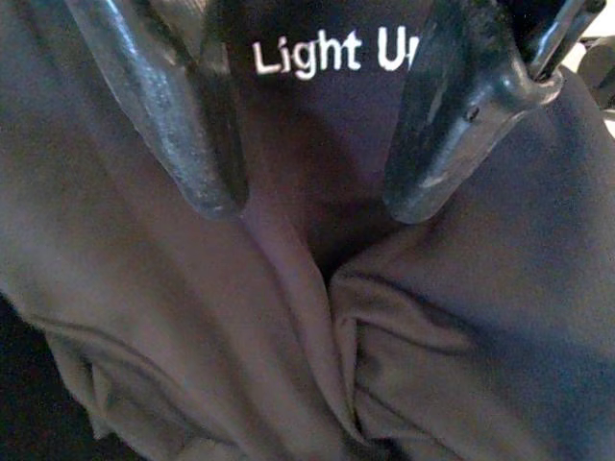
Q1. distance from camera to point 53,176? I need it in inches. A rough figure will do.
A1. 4 inches

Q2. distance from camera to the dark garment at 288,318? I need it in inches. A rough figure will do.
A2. 5 inches

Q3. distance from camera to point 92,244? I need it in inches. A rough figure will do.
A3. 4 inches

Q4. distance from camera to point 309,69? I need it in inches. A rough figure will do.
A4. 5 inches

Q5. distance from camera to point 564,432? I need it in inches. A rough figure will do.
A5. 4 inches

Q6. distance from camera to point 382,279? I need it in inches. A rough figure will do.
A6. 5 inches

